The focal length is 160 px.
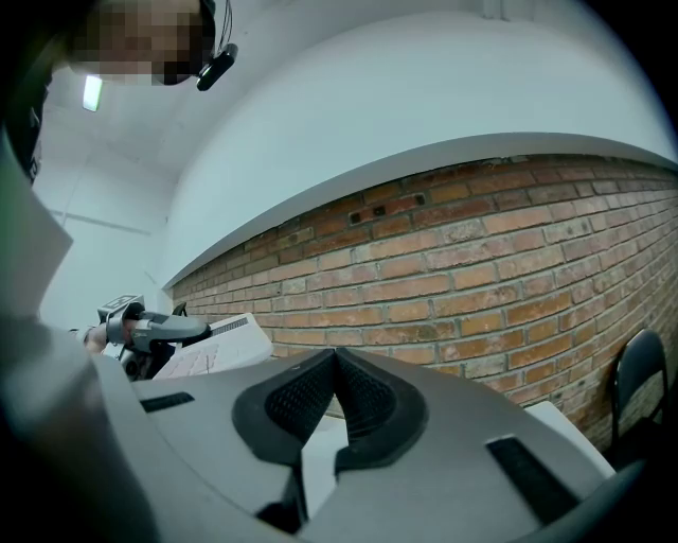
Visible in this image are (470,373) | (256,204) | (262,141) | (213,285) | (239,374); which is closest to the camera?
(239,374)

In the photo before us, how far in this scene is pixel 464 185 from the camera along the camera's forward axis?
344mm

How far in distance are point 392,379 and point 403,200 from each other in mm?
458

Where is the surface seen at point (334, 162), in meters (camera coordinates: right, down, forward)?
(-0.013, -0.265, 0.354)

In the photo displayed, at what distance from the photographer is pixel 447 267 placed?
0.354m

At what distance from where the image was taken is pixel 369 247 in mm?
450

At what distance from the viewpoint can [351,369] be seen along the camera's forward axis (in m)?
0.087

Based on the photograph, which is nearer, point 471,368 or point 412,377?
point 412,377

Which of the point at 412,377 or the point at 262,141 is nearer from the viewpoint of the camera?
the point at 412,377

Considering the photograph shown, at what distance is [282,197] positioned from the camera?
423 mm

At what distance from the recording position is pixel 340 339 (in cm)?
45.5

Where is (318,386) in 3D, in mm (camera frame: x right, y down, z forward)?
(-13, 71, 84)

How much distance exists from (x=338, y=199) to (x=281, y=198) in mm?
188

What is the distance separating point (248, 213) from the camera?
0.488 m

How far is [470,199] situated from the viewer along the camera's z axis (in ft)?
1.102

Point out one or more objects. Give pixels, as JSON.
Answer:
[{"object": "brick wall", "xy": [498, 256]}]

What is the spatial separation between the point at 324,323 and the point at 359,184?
42.2 cm

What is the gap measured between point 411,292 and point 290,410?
0.386 meters
